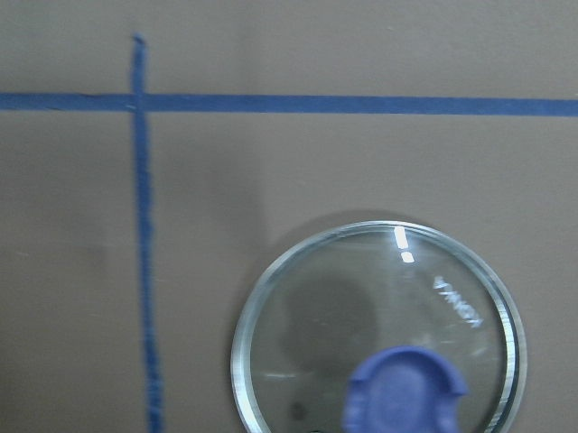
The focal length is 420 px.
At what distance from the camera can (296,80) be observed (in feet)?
0.797

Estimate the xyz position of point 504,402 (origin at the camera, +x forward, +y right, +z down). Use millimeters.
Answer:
(262, 134, 115)

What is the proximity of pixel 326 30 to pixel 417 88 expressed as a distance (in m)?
0.063

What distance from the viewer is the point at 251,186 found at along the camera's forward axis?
247 mm

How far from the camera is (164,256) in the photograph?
9.76 inches

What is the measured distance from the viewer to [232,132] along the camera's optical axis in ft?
0.800

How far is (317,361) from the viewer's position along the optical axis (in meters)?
0.254

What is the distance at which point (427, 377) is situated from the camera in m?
0.207

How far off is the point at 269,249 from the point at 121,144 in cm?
10.5

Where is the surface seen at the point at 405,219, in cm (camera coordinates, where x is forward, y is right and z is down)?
(25.2, 7.0, 0.0)

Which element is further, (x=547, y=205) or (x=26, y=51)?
(x=547, y=205)

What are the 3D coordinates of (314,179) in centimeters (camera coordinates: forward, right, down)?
(24.8, 1.5, -2.4)

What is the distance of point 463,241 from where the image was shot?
0.255 m

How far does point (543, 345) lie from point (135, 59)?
0.987 feet

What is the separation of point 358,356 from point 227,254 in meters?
0.101

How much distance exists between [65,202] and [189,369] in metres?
0.123

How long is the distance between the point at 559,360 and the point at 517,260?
0.071 meters

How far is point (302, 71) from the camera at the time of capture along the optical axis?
24.3 centimetres

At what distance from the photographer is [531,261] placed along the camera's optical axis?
258mm
